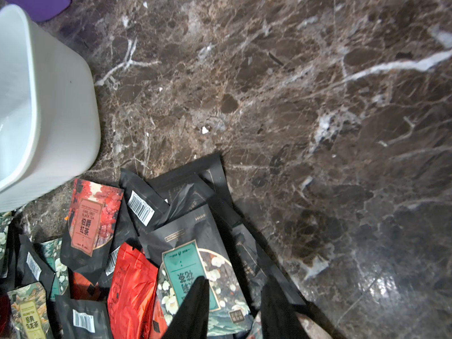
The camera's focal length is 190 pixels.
(1) Determine the left-right offset of the barcoded tea bag at pixel [29, 297] from the fingertips. Use millimetres. Write numbers in words.
Solution: Left two hundred fifty millimetres.
(2) Check the distance from my fingertips to the white storage box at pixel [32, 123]. Use millimetres. Write numbers in words.
Solution: One hundred ninety-four millimetres.
(3) Going 40 millimetres along the direction the fingers point: short of the barcoded tea bag at pixel [29, 297] still?
Solution: Yes.
